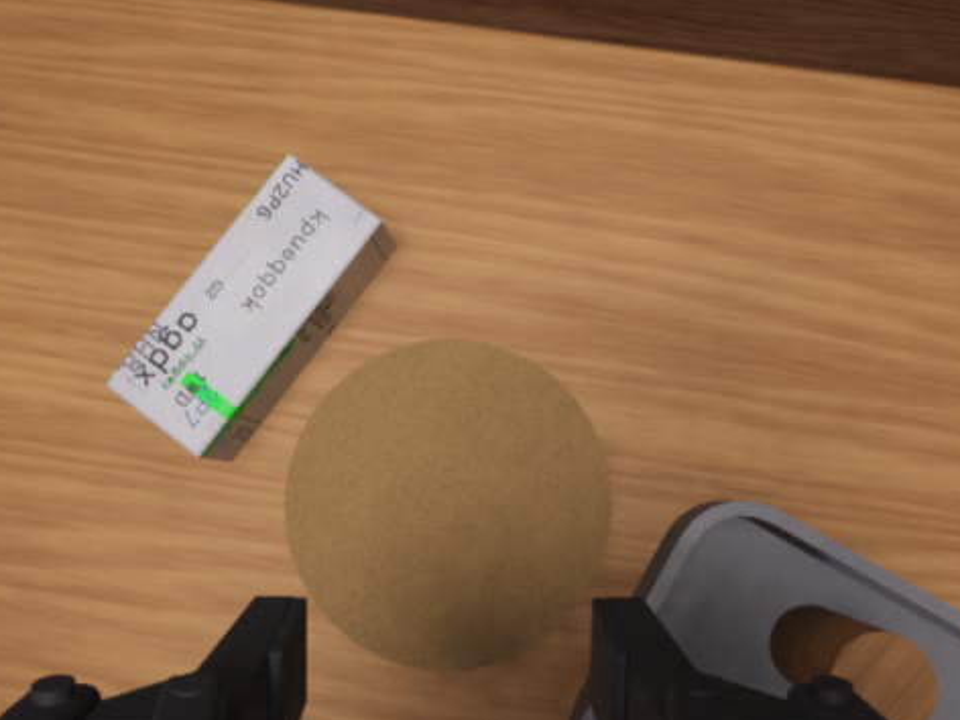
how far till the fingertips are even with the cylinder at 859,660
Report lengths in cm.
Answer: Estimated 6.6 centimetres.
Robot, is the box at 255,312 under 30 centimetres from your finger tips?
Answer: Yes.
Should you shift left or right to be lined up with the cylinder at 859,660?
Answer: That's right.
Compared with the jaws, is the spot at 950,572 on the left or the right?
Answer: It's right for the spot at 950,572.
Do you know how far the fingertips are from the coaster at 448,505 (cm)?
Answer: About 14.1 centimetres straight-line.
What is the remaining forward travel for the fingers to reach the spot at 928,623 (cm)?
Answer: About 12.0 centimetres, forward only.
